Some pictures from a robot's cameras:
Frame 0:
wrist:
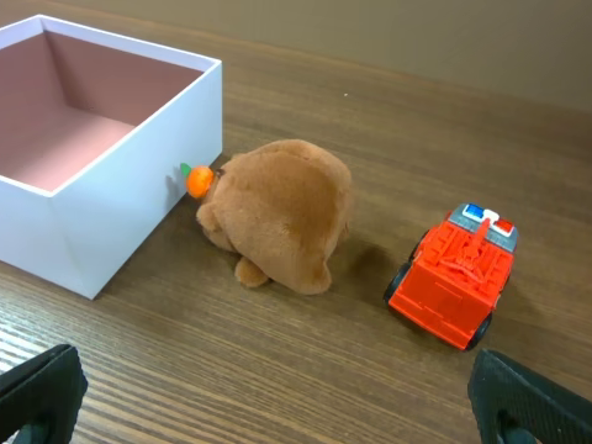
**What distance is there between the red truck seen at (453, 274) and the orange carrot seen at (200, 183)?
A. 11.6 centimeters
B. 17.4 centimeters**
B.

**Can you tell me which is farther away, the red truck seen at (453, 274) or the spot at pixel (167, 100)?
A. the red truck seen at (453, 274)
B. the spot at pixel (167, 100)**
B.

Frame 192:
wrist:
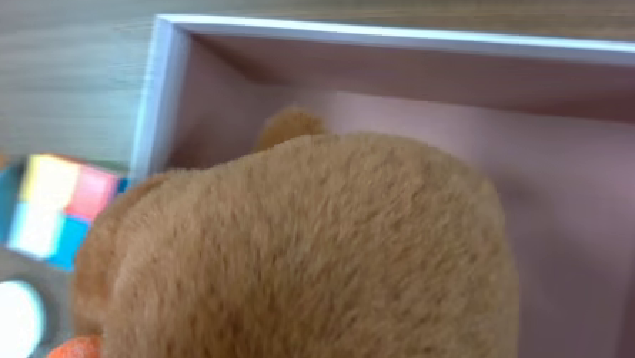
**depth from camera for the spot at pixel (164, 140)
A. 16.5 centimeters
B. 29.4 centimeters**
A.

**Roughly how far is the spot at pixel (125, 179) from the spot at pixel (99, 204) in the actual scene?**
1.7 centimeters.

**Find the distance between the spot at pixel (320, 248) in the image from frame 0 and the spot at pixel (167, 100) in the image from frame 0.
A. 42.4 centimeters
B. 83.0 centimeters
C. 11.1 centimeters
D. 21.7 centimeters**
D.

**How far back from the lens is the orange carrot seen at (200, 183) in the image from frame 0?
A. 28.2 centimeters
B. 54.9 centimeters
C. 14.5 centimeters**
A.

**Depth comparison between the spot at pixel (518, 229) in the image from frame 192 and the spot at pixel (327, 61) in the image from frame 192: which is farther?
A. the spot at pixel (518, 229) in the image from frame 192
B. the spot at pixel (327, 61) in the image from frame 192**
A.

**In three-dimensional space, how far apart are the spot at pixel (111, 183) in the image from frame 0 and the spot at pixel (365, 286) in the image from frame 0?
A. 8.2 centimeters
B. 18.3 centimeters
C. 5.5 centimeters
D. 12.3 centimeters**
B.

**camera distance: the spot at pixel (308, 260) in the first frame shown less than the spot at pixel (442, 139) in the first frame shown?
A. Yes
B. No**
A.

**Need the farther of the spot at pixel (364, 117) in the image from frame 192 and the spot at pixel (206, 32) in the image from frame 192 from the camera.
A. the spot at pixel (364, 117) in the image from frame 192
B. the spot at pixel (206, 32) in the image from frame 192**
A.

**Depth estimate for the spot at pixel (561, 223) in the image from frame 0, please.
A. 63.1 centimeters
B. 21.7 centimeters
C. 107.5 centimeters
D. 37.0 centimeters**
D.

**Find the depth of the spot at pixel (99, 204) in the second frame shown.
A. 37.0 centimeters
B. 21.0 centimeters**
B.

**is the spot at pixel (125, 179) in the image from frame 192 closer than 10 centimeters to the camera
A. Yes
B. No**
B.

